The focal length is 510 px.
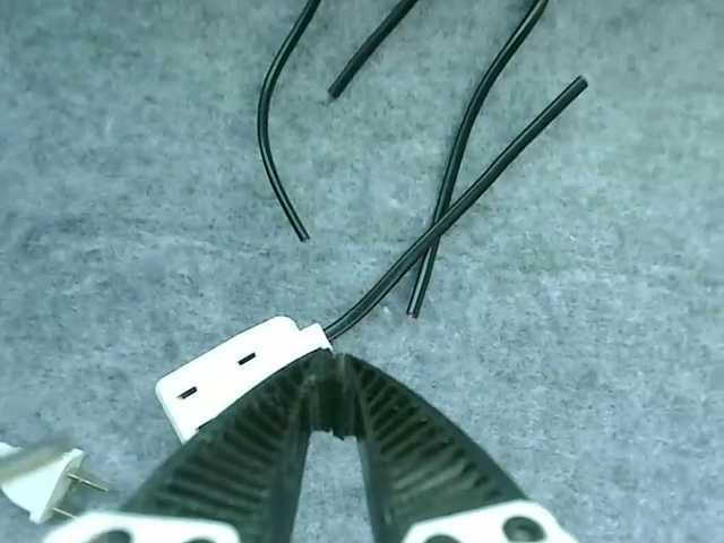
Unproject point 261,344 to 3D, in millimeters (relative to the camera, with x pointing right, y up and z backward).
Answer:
(-37, -24, -173)

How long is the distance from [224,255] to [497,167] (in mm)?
110

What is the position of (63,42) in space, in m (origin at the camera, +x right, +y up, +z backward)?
(-0.122, 0.091, -0.202)

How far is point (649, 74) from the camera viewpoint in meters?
0.207

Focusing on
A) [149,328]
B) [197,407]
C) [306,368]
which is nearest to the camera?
[306,368]

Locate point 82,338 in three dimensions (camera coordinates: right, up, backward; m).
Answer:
(-0.108, -0.025, -0.190)

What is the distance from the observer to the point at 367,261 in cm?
19.6

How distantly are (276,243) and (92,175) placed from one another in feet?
0.247

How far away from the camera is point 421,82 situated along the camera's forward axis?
204 mm

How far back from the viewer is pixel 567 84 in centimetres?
20.6

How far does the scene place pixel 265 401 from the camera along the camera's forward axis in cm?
10.7

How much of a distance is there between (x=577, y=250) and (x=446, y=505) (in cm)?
14.2

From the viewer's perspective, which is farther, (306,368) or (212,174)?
(212,174)

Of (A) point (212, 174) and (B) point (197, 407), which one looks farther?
(A) point (212, 174)

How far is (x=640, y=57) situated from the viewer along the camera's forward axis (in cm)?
20.8

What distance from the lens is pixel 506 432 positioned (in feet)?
0.625

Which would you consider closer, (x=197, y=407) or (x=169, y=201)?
(x=197, y=407)

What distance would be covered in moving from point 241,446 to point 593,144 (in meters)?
0.177

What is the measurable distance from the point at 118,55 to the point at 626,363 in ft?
0.756

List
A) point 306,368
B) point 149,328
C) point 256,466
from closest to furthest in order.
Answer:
point 256,466 → point 306,368 → point 149,328

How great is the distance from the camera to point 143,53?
202 millimetres

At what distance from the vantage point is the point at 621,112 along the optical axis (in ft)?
0.673

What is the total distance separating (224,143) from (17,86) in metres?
0.085
